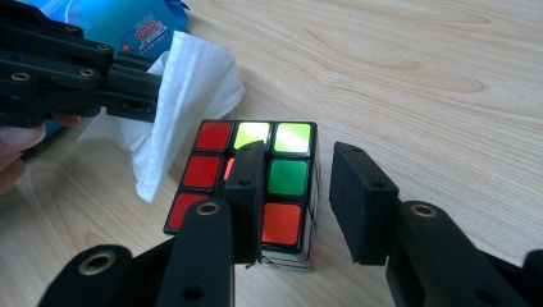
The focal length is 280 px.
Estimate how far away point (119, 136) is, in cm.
15.6
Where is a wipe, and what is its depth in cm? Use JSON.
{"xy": [202, 88], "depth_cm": 13.8}
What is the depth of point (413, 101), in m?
0.18
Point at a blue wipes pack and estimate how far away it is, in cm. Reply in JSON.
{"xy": [132, 24], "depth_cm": 22.1}
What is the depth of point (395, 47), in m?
0.21
